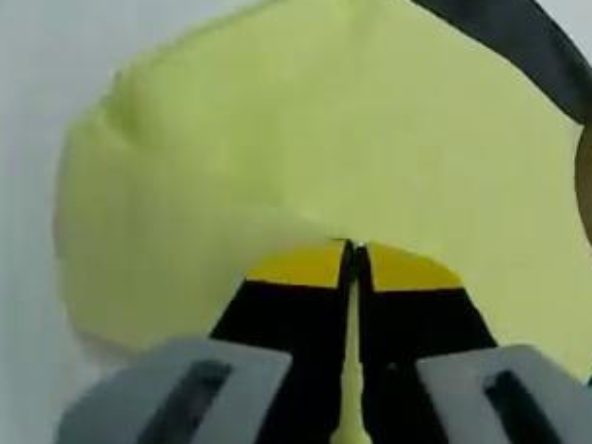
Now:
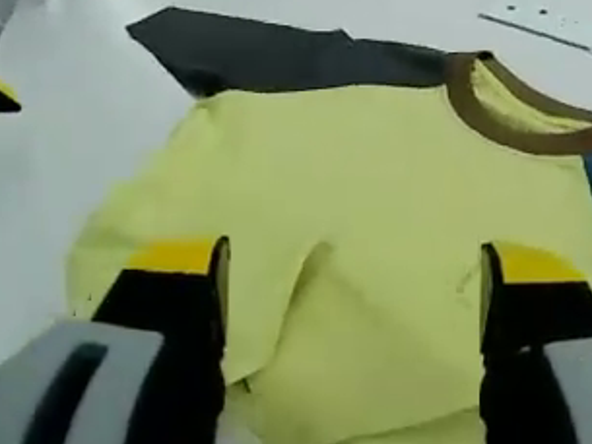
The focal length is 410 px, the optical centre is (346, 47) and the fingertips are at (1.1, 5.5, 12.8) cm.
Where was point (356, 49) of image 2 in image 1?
[526, 12]
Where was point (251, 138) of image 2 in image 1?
[374, 45]
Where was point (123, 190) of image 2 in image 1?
[210, 33]
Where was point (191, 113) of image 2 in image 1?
out of view
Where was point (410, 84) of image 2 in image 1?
[555, 100]
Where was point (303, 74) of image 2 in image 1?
[462, 8]
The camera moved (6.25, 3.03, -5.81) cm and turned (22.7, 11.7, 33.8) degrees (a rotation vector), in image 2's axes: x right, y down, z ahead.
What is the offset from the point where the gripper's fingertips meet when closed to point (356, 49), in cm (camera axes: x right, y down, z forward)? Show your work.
Match in image 1: (526, 12)
Lens distortion: too large to triangulate
Estimated depth ≈ 35.5 cm
Right of the camera = (x - centre x) · depth / focal length = (356 - 346) · 35.5 / 410 = 0.9 cm
Down from the camera = (y - centre y) · depth / focal length = (49 - 47) · 35.5 / 410 = 0.2 cm
Offset = (right, down, depth) - fingertips = (0.9, 0.2, 35.5) - (1.1, 5.5, 12.8) = (-0.2, -5.3, 22.7) cm
If I closed now, would that point be between the fingertips? no
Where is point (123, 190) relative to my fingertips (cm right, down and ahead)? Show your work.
Match in image 1: (210, 33)
Lens distortion: too large to triangulate
Estimated depth ≈ 22.0 cm
Right of the camera ≈ -14.1 cm
Down from the camera ≈ 9.1 cm
Offset = (right, down, depth) - fingertips = (-14.1, 9.1, 22.0) - (1.1, 5.5, 12.8) = (-15.2, 3.6, 9.2) cm
If I closed now, would that point be between the fingertips? no
